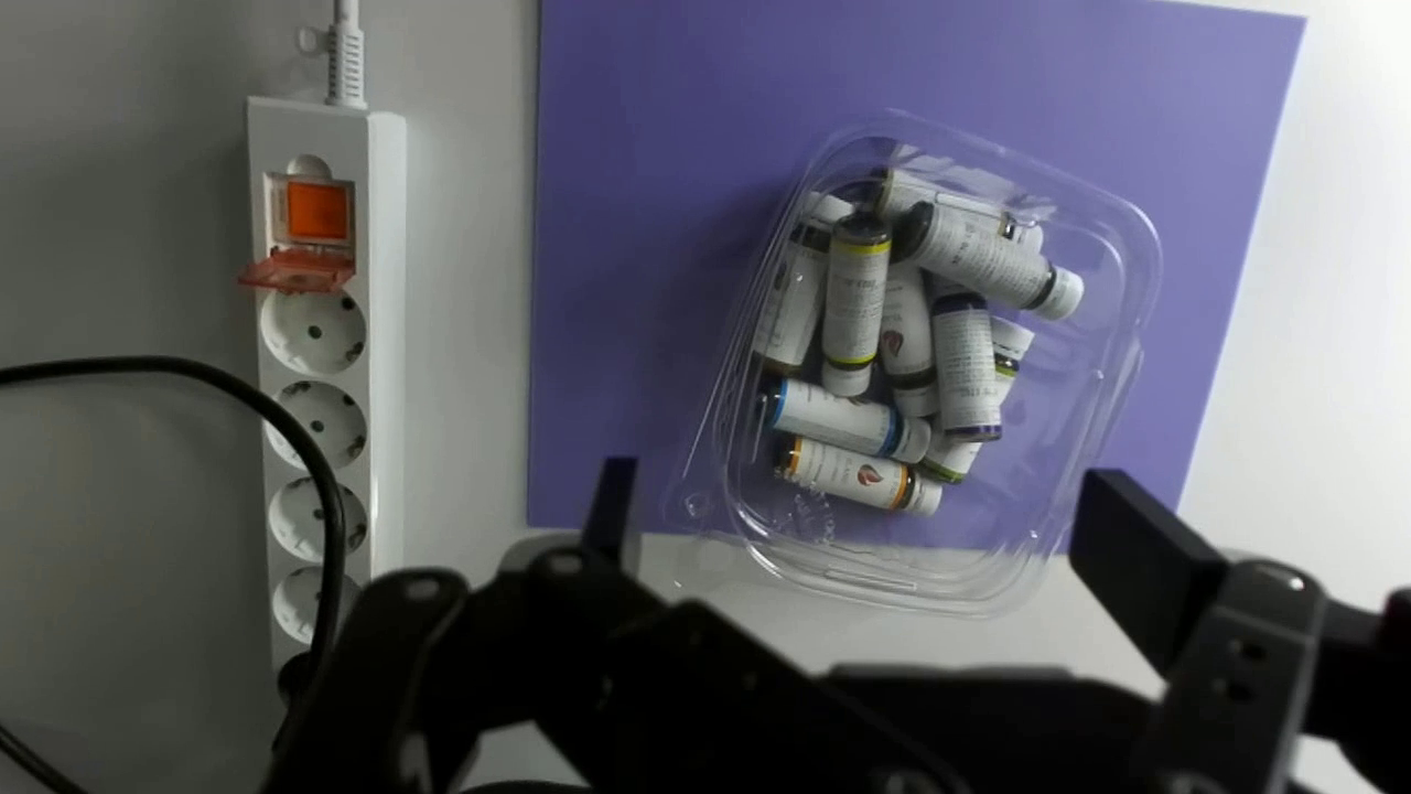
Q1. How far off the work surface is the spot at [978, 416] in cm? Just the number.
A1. 4.9

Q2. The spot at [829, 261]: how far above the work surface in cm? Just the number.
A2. 3.4

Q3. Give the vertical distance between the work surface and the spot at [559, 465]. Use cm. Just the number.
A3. 0.0

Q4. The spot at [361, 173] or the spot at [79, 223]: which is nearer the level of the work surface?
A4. spot at [79, 223]

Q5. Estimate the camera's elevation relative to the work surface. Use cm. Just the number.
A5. 36.4

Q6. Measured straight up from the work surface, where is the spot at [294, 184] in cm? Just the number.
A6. 3.6

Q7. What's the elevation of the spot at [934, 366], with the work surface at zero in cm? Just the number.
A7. 2.6

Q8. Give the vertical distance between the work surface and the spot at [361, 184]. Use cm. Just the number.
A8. 3.6

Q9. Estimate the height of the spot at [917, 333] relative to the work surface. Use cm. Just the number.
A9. 2.7

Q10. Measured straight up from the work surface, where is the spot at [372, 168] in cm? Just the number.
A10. 3.4

